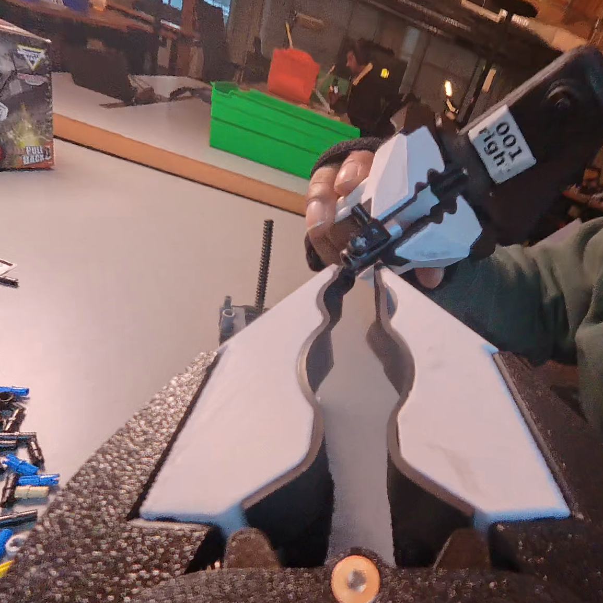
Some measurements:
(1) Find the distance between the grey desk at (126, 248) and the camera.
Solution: 0.460 m
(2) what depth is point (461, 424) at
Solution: 0.074 m
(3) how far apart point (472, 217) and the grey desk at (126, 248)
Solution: 0.358 m
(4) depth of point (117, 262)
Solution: 0.431 m
